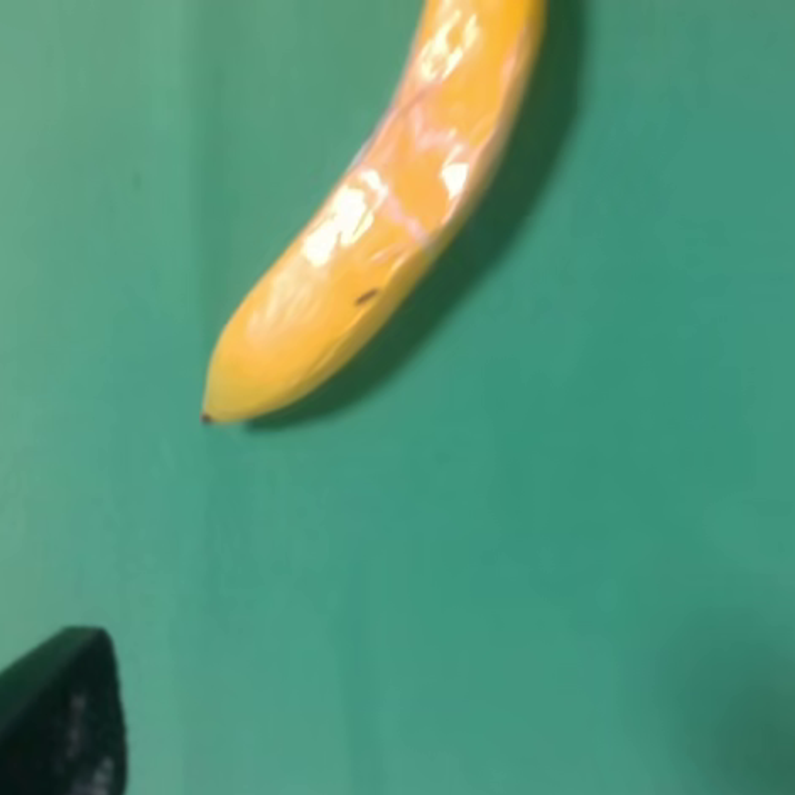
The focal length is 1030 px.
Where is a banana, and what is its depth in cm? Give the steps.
Pixel: (404, 198)
Endpoints: (336, 185), (441, 250)
Size in the image = √((441 − 336)² + (250 − 185)²) = 123 px
Real size ≈ 3.4 cm
Distance from the camera = focal length × real size / size in the image = 1030 × 3.4 / 123 = 28.5 cm
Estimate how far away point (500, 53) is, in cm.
27.7
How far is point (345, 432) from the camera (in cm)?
31.3
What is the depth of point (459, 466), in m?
0.312
